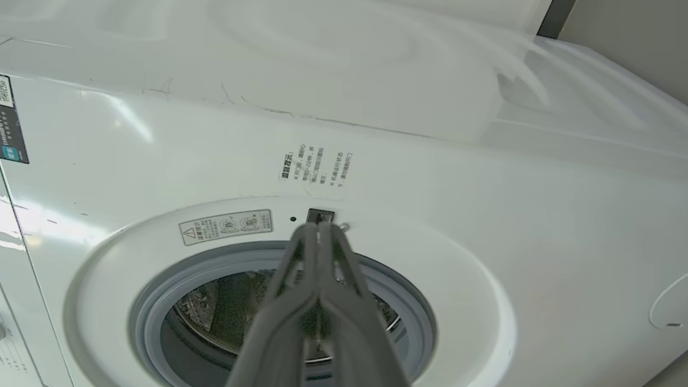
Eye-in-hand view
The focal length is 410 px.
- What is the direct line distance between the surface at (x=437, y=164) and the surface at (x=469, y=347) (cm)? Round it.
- ~28 centimeters
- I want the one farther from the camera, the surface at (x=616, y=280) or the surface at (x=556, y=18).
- the surface at (x=556, y=18)
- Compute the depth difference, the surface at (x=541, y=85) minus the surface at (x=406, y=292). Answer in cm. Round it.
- ~8 centimeters
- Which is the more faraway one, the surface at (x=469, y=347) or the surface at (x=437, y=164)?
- the surface at (x=469, y=347)
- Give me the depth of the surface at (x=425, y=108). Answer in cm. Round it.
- ~33 centimeters
